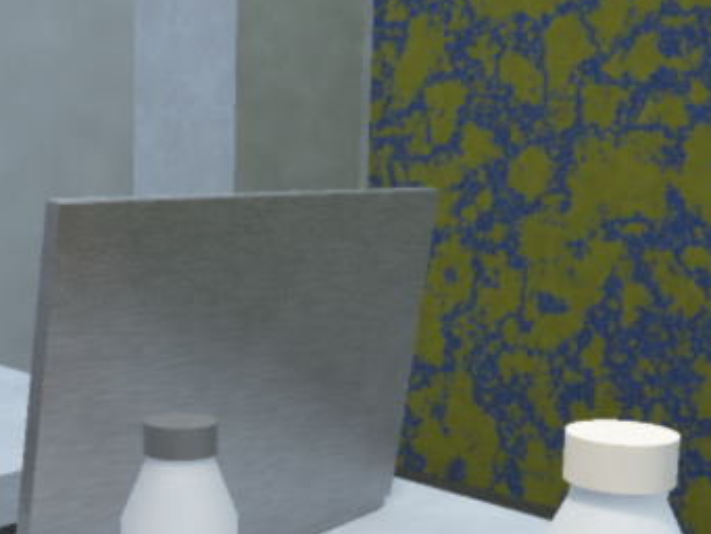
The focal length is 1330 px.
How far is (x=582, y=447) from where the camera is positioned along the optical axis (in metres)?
0.344

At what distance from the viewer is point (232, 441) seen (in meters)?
0.716

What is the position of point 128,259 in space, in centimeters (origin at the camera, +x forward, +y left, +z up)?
(61.4, 10.5, 0.3)

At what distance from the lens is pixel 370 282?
2.639ft

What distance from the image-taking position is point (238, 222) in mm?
680

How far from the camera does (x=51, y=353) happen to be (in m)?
0.584

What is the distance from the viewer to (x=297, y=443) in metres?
0.773

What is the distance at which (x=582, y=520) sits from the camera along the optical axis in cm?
34.5

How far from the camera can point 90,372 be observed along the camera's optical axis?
608 mm

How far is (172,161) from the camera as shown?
1.892 m
